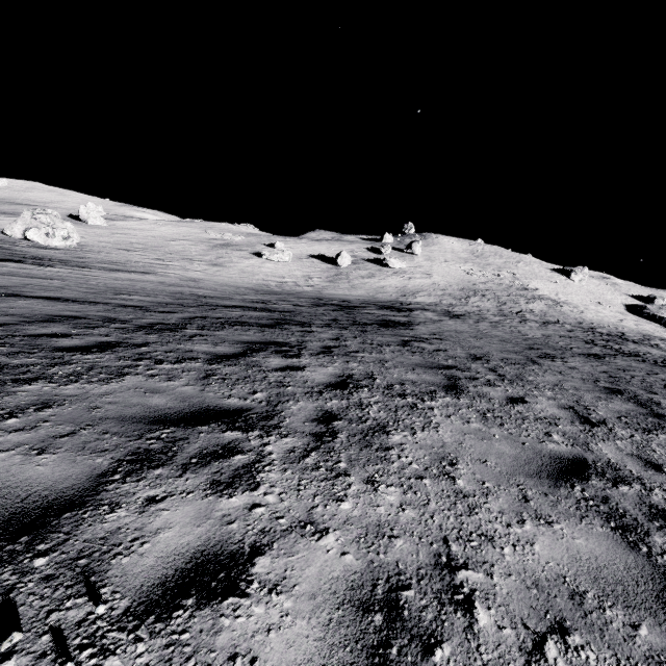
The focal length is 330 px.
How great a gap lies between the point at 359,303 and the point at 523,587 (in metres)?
23.1

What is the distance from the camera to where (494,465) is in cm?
354

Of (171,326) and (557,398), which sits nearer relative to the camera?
(557,398)

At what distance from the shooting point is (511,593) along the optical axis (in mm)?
2045

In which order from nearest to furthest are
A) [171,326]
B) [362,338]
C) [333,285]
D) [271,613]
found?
[271,613], [171,326], [362,338], [333,285]

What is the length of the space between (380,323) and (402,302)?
54.6 feet

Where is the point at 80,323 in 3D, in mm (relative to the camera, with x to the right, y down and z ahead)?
(-5245, -205, 6922)

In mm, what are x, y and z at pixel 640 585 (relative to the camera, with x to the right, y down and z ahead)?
(2092, 1717, 2266)

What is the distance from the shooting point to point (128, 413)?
342cm

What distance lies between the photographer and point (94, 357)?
493 cm

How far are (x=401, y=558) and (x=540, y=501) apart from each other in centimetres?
169

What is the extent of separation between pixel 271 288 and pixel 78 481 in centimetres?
2821

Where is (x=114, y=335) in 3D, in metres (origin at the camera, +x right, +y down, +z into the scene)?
(-4.15, 0.05, 6.33)

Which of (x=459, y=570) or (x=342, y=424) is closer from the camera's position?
(x=459, y=570)

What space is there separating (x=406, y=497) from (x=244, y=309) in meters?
11.2

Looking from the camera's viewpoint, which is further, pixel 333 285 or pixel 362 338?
pixel 333 285

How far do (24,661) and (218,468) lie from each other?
1.45 m

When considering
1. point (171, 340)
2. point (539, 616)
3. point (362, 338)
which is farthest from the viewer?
point (362, 338)

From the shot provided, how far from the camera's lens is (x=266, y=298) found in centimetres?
1944

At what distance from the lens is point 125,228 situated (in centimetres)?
4312

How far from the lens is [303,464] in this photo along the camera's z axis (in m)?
3.02

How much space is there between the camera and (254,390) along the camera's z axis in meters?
4.58

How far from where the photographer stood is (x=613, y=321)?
115ft
